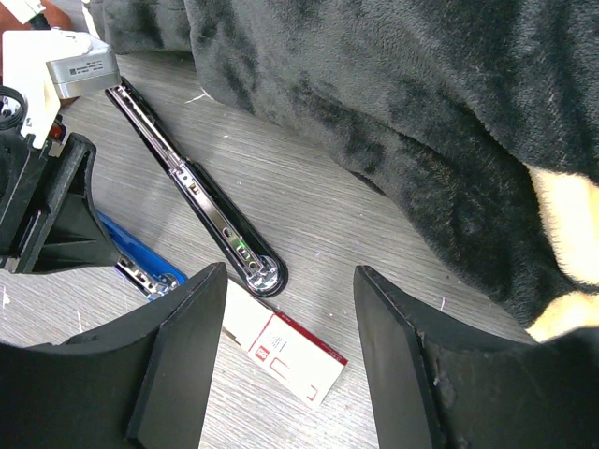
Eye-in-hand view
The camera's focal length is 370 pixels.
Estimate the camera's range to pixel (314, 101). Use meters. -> Approximately 0.215 m.
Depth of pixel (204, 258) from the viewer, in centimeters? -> 33.9 cm, roughly.
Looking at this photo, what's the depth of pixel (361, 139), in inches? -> That's 8.0 in.
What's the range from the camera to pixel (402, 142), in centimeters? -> Around 18.8 cm.
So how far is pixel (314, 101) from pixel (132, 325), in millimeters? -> About 169 mm apart.
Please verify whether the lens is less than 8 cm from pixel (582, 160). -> no
